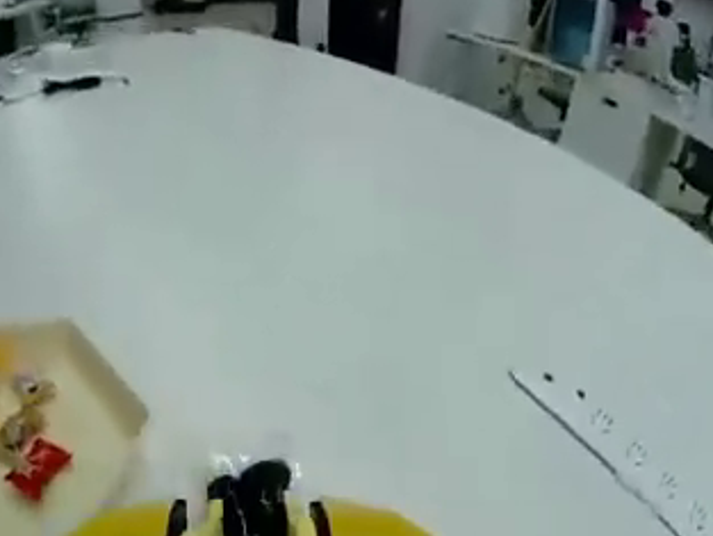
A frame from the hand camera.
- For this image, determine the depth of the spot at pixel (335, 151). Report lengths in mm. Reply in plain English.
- Close to 697 millimetres.
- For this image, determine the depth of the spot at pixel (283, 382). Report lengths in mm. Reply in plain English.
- Close to 343 millimetres.
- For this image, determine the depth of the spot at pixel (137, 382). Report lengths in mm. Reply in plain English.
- Close to 316 millimetres.
